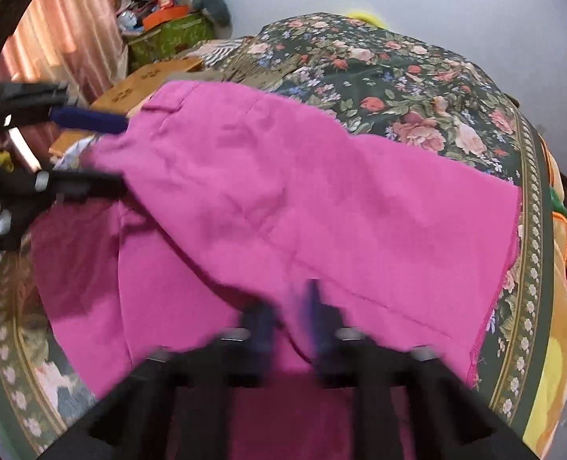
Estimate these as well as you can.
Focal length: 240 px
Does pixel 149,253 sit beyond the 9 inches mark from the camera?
no
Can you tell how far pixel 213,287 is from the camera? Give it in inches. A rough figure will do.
4
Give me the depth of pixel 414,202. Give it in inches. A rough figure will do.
6
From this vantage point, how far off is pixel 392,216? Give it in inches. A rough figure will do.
6
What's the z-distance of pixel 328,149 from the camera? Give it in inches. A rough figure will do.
6
